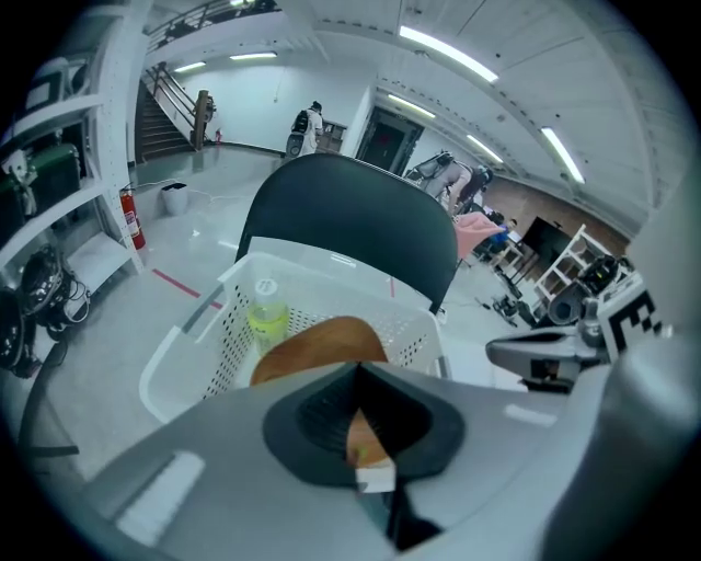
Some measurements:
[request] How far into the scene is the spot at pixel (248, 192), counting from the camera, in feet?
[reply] 5.8 ft
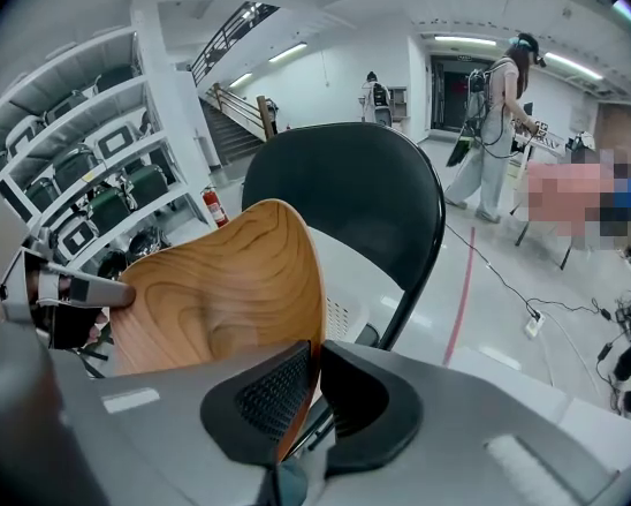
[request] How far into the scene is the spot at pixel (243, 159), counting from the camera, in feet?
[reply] 11.2 ft
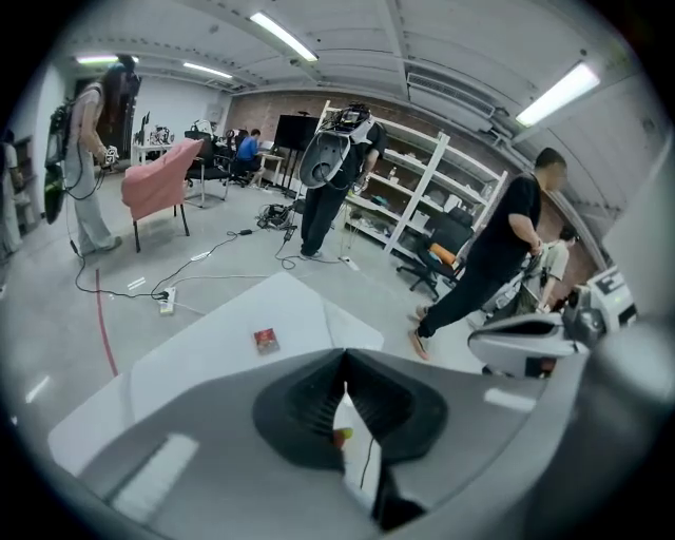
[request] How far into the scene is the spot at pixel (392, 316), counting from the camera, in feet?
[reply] 4.4 ft
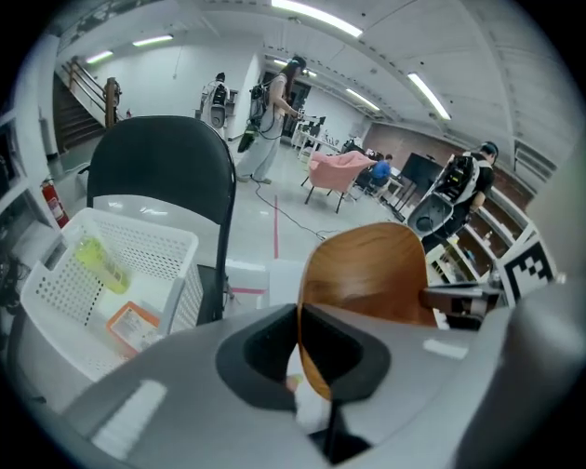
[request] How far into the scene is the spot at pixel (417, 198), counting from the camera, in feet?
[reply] 9.1 ft
